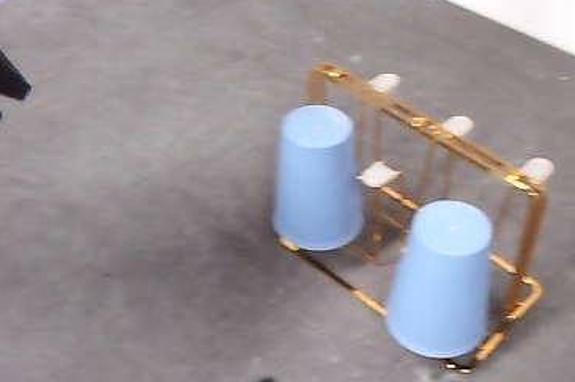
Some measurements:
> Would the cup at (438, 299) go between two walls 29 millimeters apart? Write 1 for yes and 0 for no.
0
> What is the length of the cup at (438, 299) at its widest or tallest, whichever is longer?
123 millimeters
